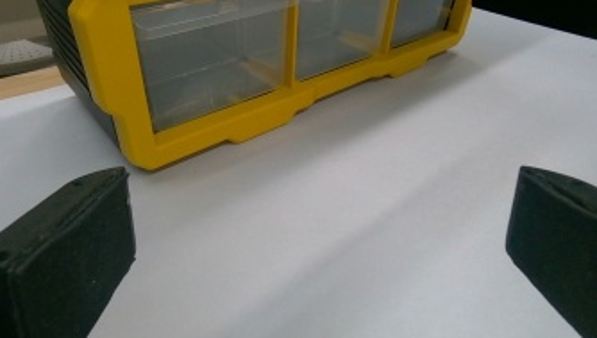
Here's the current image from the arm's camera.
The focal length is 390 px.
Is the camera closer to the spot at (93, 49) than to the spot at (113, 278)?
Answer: no
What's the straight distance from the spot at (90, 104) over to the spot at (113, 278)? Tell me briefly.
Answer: Best guess: 22.6 cm.
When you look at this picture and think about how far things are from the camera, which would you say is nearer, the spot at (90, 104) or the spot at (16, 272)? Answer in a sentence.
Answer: The spot at (16, 272) is the nearer one.
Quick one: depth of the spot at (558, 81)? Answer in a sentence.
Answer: The camera is 40.2 cm from the spot at (558, 81).
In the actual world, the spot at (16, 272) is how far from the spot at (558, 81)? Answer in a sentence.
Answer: I'd say 47.4 cm.
